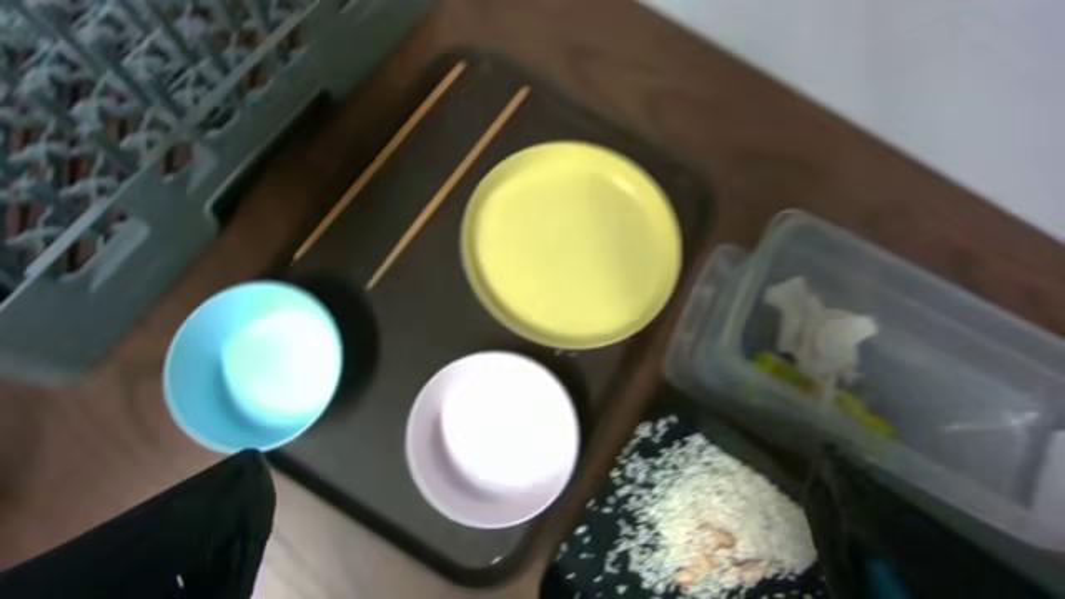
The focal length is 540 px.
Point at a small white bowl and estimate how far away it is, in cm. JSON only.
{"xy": [493, 433], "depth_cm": 41.9}
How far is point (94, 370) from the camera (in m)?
0.410
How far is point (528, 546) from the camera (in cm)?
40.1
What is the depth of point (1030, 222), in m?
0.513
